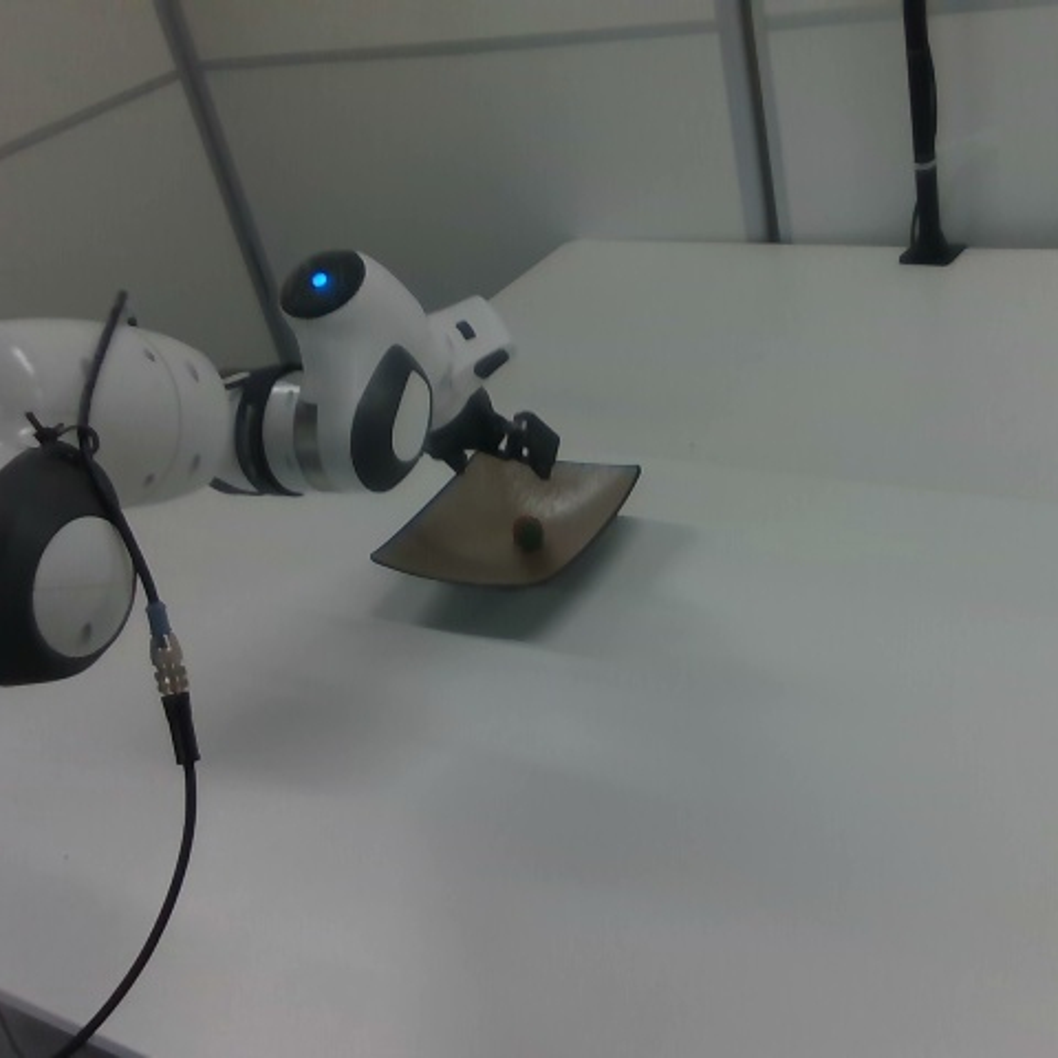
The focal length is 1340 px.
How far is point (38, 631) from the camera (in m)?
0.617
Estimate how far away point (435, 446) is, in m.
1.173
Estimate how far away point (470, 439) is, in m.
1.175
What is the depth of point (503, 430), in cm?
119.8
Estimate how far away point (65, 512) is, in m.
0.631
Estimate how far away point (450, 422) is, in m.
1.145
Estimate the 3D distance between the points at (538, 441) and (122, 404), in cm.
51.1
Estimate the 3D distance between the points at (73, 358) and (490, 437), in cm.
51.6
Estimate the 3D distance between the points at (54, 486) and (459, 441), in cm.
54.8
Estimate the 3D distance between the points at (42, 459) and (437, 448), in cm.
53.6
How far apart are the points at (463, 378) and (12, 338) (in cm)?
45.1
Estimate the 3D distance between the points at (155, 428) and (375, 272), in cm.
29.5
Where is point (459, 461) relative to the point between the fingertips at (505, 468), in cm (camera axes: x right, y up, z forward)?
-4.6, 0.7, 0.4
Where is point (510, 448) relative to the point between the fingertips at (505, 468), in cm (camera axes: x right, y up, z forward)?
1.2, 1.5, -7.1
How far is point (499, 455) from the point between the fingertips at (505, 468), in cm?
7.9
